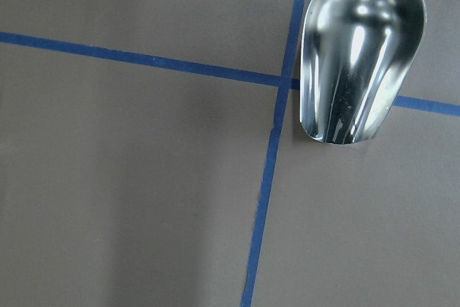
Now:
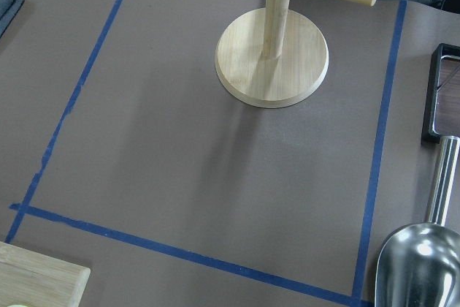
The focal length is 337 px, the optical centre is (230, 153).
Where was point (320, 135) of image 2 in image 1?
out of view
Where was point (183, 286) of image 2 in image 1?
[91, 85]
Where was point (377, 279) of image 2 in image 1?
[307, 49]
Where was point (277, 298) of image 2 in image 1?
[198, 86]
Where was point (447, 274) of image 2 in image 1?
[385, 32]
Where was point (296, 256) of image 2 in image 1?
[216, 39]
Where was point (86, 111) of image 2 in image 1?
out of view
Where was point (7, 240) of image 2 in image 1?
out of view
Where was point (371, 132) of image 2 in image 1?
out of view
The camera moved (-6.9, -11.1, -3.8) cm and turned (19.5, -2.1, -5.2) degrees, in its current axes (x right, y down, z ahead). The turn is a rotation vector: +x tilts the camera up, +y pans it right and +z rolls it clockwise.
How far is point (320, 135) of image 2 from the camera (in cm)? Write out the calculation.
In image 1: out of view, so can't triangulate
Depth ≈ 42.1 cm
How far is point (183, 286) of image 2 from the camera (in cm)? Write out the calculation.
In image 1: (91, 85)
Lens distortion: small
Corrected for the turn = (91, 85) rotated by (-19.5, 2.1, 5.2) degrees = (109, 189)
Parallax in y = 189 − 286 = -97 px
Pixels from centre = 189 − 153 = 36 px
Depth = (focal length × move down − pixels from centre × move ahead) / parallax = (337 × (-11.1) − 36 × (-3.8)) / (-97) = (-3740.7 − (-136.8)) / (-97) = -3603.9 / (-97) = 37.2 cm
